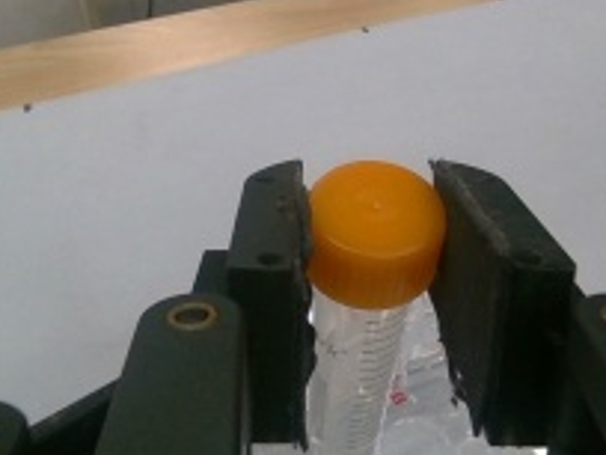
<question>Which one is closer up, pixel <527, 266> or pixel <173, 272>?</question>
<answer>pixel <527, 266></answer>
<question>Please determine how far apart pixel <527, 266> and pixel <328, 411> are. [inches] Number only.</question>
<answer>2.0</answer>
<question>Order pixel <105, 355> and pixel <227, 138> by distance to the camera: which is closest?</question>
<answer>pixel <105, 355></answer>
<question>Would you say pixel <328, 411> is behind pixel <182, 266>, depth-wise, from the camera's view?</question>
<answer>no</answer>
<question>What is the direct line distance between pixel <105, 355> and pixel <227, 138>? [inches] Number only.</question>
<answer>5.0</answer>
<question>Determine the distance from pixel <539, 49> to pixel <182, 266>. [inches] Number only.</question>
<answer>10.0</answer>
